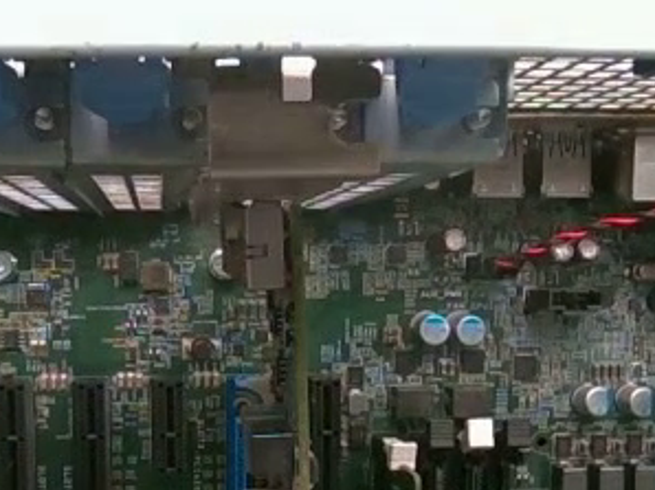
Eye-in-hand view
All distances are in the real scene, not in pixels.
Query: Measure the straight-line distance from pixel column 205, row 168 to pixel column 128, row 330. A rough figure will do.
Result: 0.11m
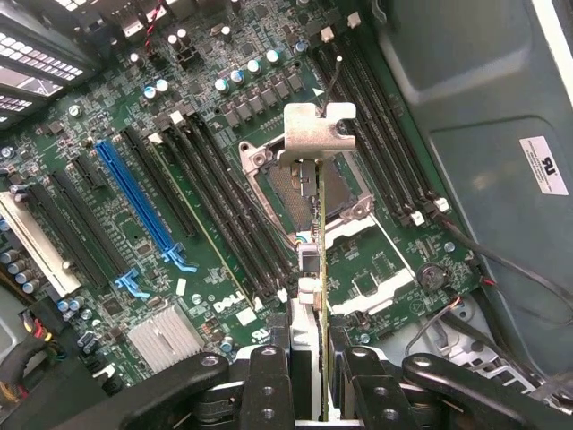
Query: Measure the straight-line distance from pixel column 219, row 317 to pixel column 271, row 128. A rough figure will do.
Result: 0.15m
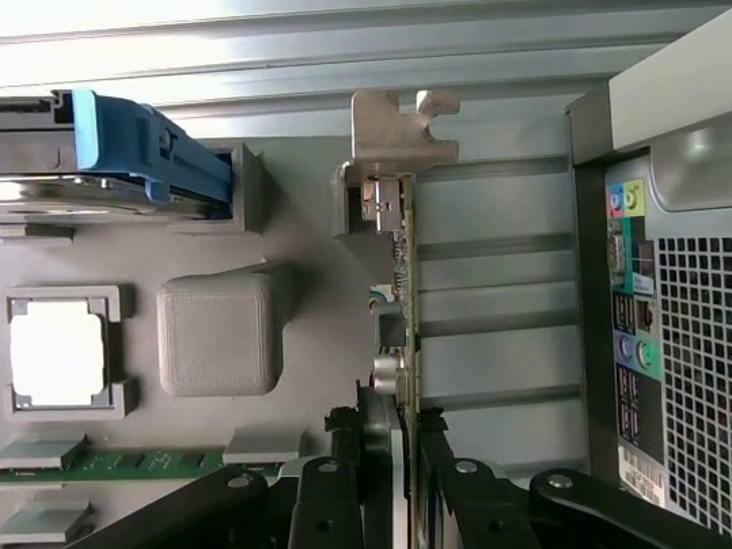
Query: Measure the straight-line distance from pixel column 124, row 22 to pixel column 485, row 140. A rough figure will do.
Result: 0.19m
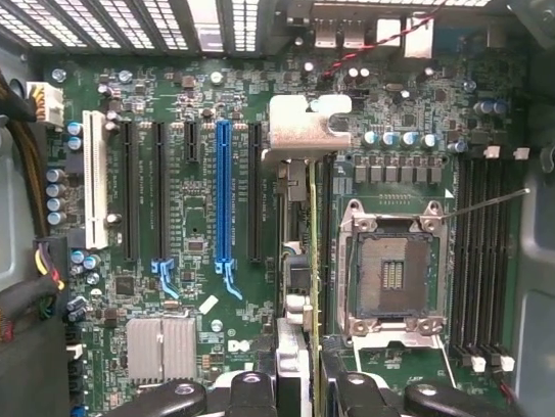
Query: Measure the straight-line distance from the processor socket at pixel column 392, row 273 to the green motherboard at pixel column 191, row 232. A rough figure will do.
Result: 0.14m
